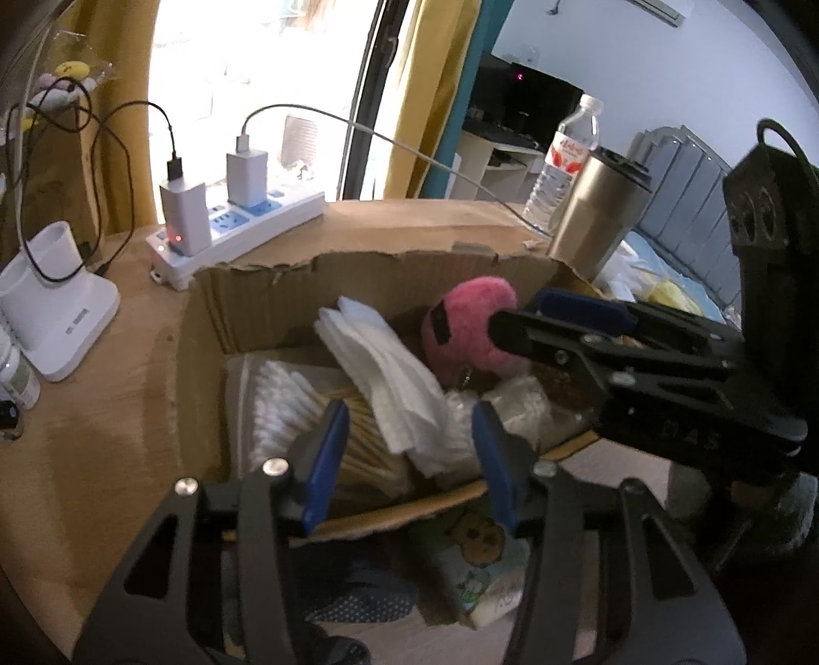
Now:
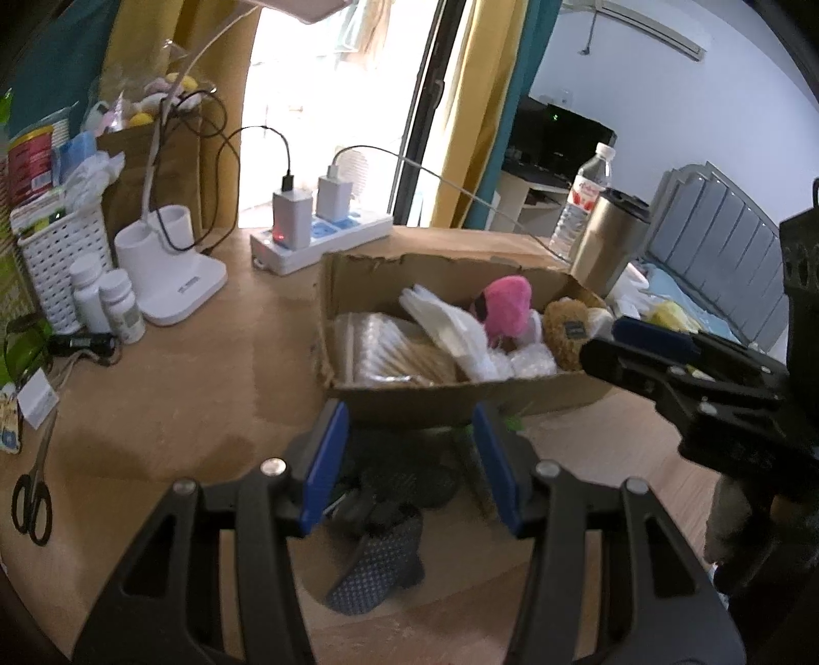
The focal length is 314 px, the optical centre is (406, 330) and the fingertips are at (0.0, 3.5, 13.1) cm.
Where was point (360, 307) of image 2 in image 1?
[264, 338]
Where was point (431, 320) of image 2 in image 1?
[357, 365]
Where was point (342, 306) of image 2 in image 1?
[241, 338]
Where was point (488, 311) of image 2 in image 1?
[451, 332]
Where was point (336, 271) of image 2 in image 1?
[219, 294]
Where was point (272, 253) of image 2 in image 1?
[165, 264]
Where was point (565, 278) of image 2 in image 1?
[555, 266]
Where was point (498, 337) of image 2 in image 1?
[466, 369]
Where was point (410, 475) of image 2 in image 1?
[347, 600]
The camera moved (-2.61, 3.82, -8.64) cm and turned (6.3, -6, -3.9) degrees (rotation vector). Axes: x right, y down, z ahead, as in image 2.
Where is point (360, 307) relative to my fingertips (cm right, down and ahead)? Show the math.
Same point in image 1: (264, 338)
Lens distortion: too large to triangulate
Depth ≈ 27.0 cm
Right of the camera = (x - centre x) × depth / focal length = (360 - 406) × 27.0 / 314 = -4.0 cm
Down from the camera = (y - centre y) × depth / focal length = (307 - 330) × 27.0 / 314 = -2.0 cm
From the fingertips = (right, down, depth) - fingertips = (-4.0, -2.0, 27.0) - (0.0, 3.5, 13.1) = (-4.0, -5.5, 13.9) cm
Would the fingertips close on that exact spot? no
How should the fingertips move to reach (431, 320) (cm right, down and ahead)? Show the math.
Same point in image 1: (357, 365)
Lens distortion: small
With the camera's turn undone = (357, 365) rotated by (-6.3, 6, 3.9) degrees = (386, 398)
Parallax in y = 398 - 320 = 78 px
Pixels from centre = 398 - 330 = 68 px
Depth = (focal length × move down - pixels from centre × move ahead) / parallax = (314 × 3.82 - 68 × (-8.64)) / 78 = (1199.48 - (-587.52)) / 78 = 1787 / 78 = 22.9 cm
Right of the camera = (x - centre x) × depth / focal length = (431 - 406) × 22.9 / 314 = 1.8 cm
Down from the camera = (y - centre y) × depth / focal length = (320 - 330) × 22.9 / 314 = -0.7 cm
From the fingertips = (right, down, depth) - fingertips = (1.8, -0.7, 22.9) - (0.0, 3.5, 13.1) = (1.8, -4.2, 9.8) cm
Would the fingertips close on that exact spot? no
